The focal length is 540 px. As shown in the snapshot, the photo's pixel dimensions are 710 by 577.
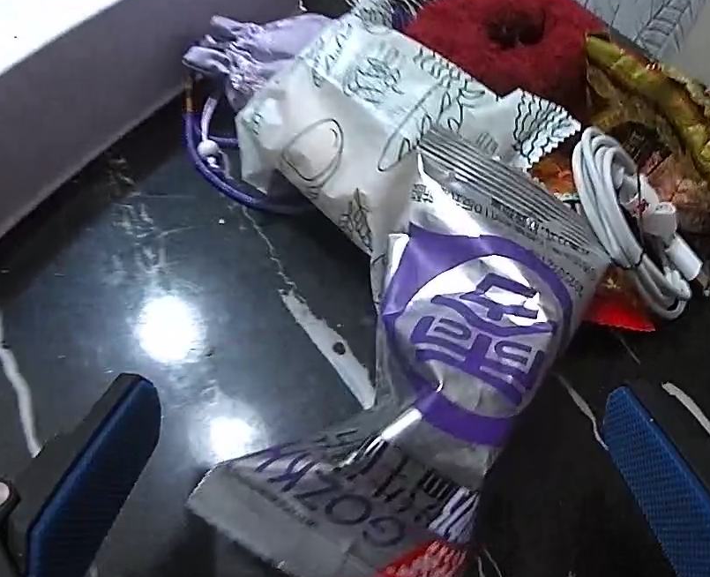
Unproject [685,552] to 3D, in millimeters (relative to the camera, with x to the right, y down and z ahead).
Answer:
(54, 47, 71)

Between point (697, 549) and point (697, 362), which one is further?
point (697, 362)

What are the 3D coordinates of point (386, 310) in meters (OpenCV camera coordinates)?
(0.008, 0.005, 0.132)

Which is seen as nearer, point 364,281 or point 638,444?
point 638,444

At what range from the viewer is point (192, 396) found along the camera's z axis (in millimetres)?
153

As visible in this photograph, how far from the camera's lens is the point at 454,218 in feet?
0.448

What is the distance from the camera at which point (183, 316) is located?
16.7 centimetres

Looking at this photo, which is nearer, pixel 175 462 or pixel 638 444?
pixel 638 444

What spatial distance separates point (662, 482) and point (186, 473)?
0.119m

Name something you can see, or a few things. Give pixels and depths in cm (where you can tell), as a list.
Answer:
- lilac drawstring pouch (248, 49): 18.9 cm
- red fluffy scrunchie (504, 41)
- coiled white cable (636, 226)
- black marble table (168, 296): 17.0 cm
- open lilac box (45, 49): 15.0 cm
- gold foil packet (680, 129): 16.6 cm

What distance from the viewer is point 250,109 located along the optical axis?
0.168 meters

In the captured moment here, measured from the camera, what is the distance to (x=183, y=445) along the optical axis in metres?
0.145

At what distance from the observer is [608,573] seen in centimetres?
12.9

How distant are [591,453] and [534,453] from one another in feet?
0.061

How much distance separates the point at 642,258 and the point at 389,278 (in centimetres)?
8.0

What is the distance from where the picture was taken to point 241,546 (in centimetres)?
13.2

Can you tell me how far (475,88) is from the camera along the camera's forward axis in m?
0.165

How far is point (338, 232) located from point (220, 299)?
47mm
